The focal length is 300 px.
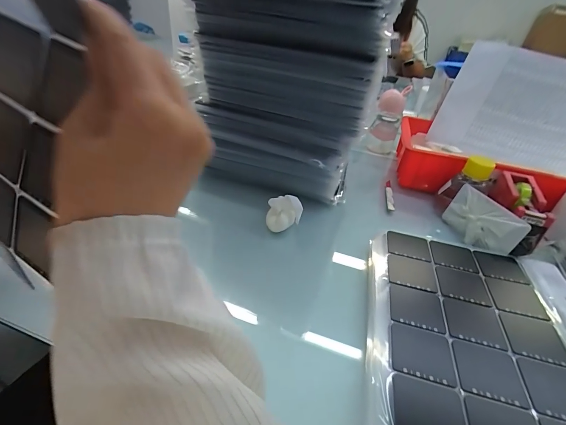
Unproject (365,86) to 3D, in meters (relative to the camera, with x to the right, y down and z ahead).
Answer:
(0.111, -0.170, 0.400)

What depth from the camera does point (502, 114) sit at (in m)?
0.604

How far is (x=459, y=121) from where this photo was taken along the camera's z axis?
632 millimetres

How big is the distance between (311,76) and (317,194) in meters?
0.180

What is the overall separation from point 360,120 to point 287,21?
0.525 ft

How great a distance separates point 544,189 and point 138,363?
625 millimetres

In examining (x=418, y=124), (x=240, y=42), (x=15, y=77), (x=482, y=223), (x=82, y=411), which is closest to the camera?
(x=82, y=411)

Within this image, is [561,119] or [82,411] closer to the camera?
[82,411]

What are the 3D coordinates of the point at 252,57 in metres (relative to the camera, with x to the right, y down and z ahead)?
(-0.044, -0.220, 0.420)

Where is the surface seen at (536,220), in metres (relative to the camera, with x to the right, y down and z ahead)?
(0.349, 0.011, 0.407)

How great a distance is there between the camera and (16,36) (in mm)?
194

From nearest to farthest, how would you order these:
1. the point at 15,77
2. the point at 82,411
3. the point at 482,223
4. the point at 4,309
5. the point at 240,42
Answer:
the point at 82,411
the point at 15,77
the point at 240,42
the point at 482,223
the point at 4,309

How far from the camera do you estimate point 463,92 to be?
61.7 cm

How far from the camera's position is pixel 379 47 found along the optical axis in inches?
14.56

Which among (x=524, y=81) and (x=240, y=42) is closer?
(x=240, y=42)

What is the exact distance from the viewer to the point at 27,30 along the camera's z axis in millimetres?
189

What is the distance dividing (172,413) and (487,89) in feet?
2.430

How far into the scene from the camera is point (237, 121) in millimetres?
481

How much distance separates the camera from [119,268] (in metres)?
0.128

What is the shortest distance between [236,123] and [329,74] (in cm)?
16.5

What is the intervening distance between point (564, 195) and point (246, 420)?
1.958 ft

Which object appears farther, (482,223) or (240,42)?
(482,223)

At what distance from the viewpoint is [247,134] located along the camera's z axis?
0.479 meters
